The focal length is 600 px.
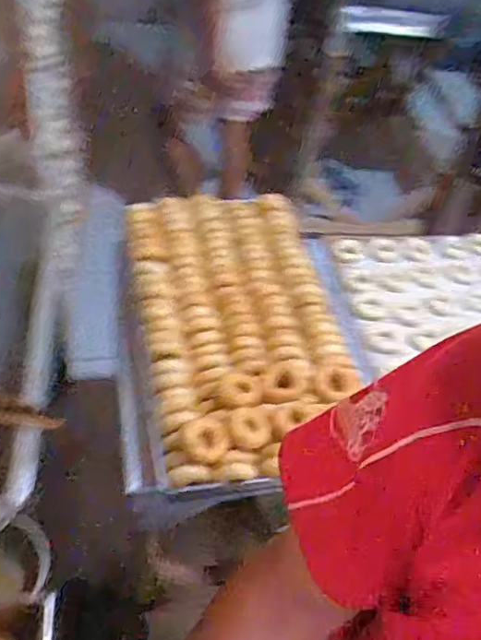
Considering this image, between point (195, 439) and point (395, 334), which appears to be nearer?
point (195, 439)

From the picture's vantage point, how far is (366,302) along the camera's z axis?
122.3 cm

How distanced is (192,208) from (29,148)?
477 millimetres

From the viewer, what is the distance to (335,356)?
104.5cm

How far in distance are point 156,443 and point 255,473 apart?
0.510 ft

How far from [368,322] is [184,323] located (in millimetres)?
373

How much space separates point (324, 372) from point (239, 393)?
161 mm

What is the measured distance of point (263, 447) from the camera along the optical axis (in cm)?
88.4

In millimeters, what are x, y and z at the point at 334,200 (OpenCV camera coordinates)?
(398, -505, 2563)

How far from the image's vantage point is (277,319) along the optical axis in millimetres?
1096

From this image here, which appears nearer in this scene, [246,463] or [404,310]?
[246,463]

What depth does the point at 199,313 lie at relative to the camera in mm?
1071

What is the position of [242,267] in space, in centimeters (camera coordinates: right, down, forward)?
(0.4, -10.0, 116.2)

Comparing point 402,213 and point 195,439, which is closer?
point 195,439

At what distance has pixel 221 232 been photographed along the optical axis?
1.231 meters

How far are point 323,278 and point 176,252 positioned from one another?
0.302 metres

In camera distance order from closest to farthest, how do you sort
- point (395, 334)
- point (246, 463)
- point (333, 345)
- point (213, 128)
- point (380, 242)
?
point (246, 463) → point (333, 345) → point (395, 334) → point (380, 242) → point (213, 128)

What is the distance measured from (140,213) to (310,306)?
1.314ft

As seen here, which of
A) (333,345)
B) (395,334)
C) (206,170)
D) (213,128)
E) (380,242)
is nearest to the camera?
(333,345)

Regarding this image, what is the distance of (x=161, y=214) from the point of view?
123.6 cm

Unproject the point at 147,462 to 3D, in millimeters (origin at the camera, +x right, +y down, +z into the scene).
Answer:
(-139, 213, 882)

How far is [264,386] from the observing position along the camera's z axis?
95.5cm

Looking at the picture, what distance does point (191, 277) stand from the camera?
1125 mm
